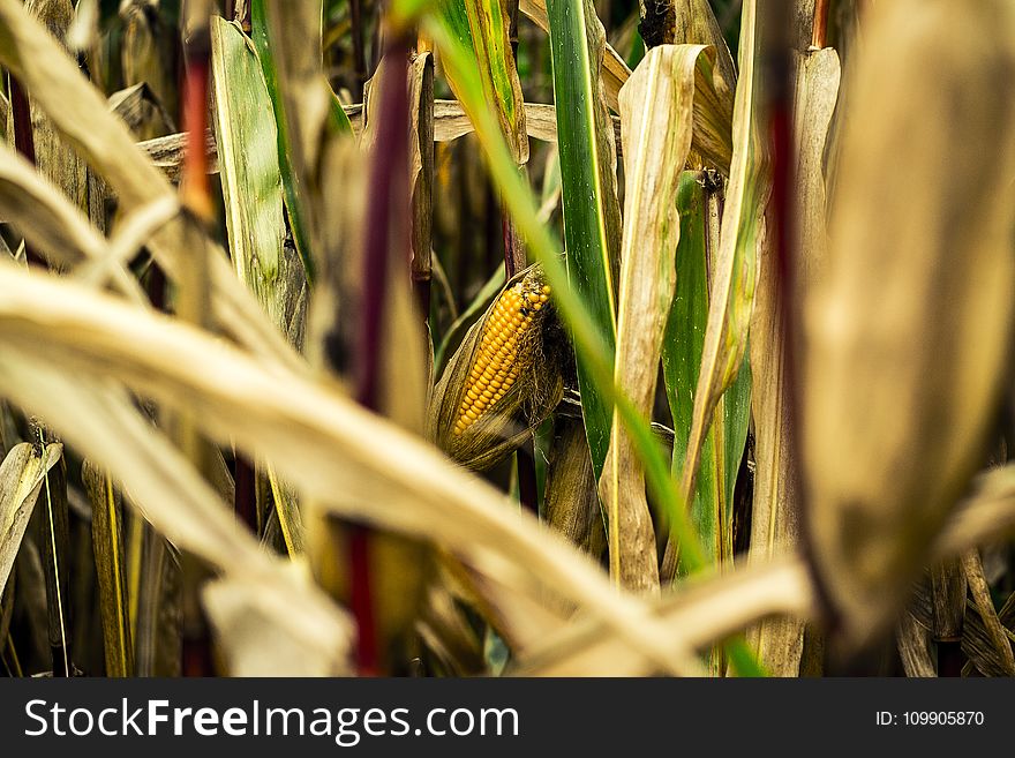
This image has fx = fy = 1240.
Prompt: What's the grasp width for the green corn leaf at (x=248, y=162)?
Response: 2.0 in

Prompt: Looking at this photo, what's the depth of the dry brown leaf blade at (x=645, y=285)?
Response: 38.3 in

Prompt: I want to know how far the reddish stalk at (x=373, y=310) is from the camera.
Response: 26.1 in

Prompt: i need the depth for the green corn leaf at (x=248, y=162)
Response: 44.2 in

